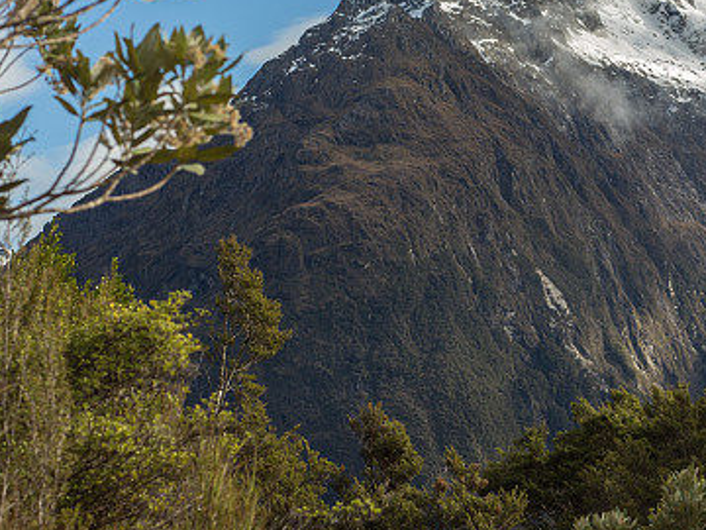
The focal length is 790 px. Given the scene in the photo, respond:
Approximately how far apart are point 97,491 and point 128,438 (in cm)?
52

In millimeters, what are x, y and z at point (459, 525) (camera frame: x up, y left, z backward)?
(-6503, -2769, -19831)

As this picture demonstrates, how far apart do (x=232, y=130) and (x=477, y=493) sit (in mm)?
22103

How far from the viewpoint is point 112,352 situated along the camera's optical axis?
957cm

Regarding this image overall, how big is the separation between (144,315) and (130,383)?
33.6 inches

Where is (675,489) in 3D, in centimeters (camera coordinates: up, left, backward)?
(-227, -326, -759)

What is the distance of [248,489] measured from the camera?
7198mm

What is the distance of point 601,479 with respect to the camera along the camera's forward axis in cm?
2462

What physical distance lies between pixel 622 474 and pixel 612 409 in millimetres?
5807

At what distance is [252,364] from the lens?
86.9ft

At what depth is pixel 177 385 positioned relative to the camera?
10196 mm

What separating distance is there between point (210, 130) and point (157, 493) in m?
5.89

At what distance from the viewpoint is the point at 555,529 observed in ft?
84.1

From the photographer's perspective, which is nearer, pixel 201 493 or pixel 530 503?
pixel 201 493

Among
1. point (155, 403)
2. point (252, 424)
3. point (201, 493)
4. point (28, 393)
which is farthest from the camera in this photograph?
point (252, 424)

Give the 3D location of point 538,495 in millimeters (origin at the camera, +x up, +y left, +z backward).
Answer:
(-8455, -6886, -28485)

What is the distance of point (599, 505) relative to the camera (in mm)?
24881

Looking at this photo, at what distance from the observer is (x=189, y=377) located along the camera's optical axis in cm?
1128

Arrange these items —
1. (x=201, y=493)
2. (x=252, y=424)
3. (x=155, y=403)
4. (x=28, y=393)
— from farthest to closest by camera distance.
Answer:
(x=252, y=424) > (x=155, y=403) > (x=201, y=493) > (x=28, y=393)

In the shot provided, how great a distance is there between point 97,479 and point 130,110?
5.62m

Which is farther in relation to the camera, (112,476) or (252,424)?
(252,424)

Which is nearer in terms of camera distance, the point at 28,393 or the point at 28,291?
the point at 28,393

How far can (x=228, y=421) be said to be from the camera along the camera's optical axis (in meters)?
13.2
